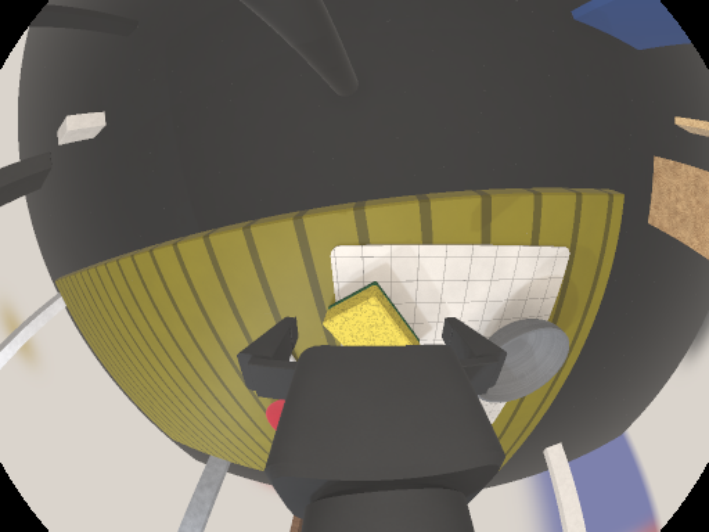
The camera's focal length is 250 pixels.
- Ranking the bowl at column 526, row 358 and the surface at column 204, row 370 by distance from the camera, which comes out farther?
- the surface at column 204, row 370
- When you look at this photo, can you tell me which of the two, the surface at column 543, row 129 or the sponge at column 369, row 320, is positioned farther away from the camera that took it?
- the surface at column 543, row 129
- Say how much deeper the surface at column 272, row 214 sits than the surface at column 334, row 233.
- 74.4 cm
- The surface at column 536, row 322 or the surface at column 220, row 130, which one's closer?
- the surface at column 536, row 322
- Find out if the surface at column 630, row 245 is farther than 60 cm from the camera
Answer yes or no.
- yes
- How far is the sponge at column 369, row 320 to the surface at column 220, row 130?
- 101.3 cm
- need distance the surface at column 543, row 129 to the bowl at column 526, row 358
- 92.6 cm
